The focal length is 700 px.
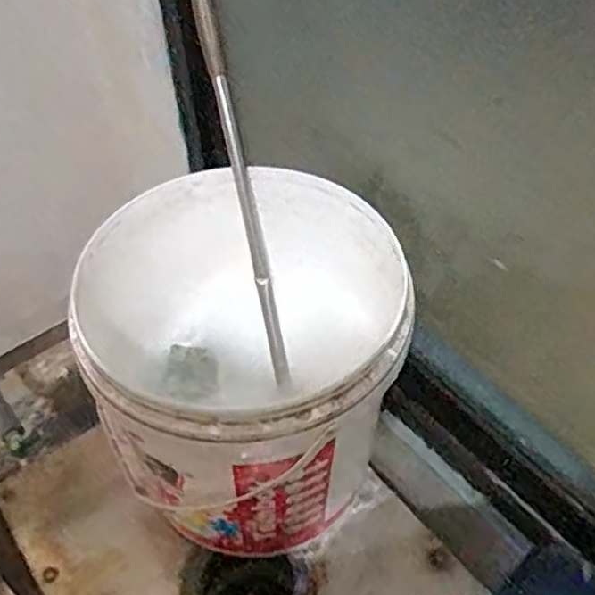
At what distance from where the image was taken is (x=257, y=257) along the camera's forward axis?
0.770 meters

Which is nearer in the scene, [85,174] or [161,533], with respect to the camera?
[161,533]

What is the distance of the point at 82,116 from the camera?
1100 millimetres

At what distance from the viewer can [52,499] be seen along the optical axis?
0.826m

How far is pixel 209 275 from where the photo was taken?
2.684 feet

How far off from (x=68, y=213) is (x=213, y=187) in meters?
0.538

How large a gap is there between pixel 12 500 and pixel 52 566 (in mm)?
90

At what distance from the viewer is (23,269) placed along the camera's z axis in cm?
116.4

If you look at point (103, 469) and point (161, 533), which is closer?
point (161, 533)

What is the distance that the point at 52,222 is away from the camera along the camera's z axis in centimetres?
117.8

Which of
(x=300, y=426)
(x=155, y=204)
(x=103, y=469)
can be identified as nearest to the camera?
(x=300, y=426)

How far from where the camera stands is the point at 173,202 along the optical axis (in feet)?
2.372

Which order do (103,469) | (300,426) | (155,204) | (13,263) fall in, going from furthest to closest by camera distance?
(13,263) → (103,469) → (155,204) → (300,426)

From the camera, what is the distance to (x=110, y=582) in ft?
2.485

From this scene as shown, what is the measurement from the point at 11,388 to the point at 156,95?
0.565m

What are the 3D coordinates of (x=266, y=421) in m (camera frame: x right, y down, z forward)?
(-0.024, 0.094, 0.541)

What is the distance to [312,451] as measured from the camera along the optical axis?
57.9 cm

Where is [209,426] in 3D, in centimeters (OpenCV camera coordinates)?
(-6.7, 9.8, 53.6)

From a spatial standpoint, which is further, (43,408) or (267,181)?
(43,408)

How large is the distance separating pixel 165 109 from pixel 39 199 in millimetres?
260

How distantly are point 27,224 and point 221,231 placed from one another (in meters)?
0.513

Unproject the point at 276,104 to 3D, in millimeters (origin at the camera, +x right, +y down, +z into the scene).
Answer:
(-22, -207, 740)

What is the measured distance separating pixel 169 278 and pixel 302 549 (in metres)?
0.328
